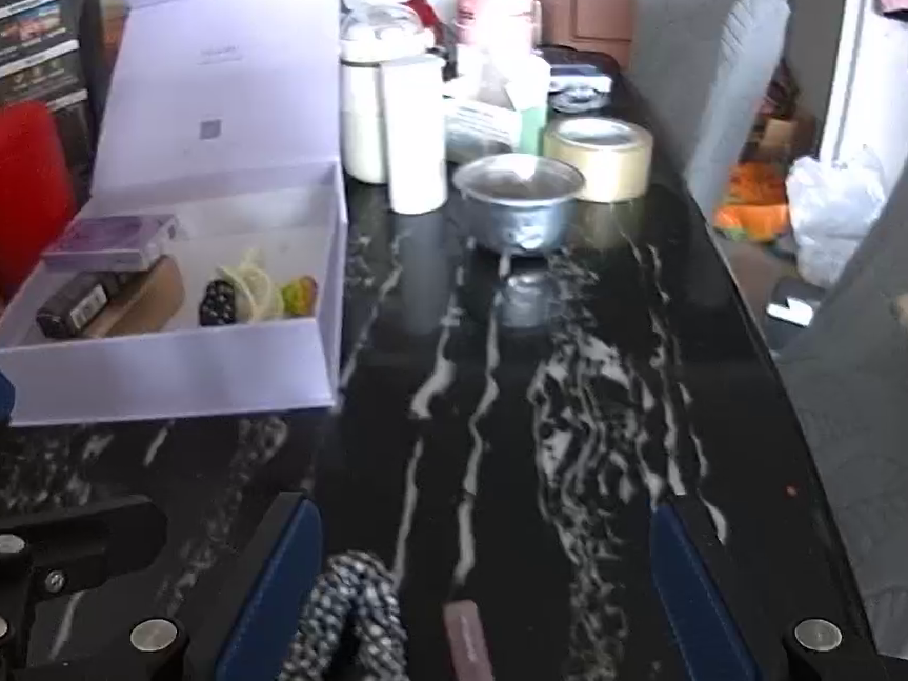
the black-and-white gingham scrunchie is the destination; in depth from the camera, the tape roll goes closer
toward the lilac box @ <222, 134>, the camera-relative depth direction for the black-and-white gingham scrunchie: farther
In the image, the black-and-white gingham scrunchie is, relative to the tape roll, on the left.
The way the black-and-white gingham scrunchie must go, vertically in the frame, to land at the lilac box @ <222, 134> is up.
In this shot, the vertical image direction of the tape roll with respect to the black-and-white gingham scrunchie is up.
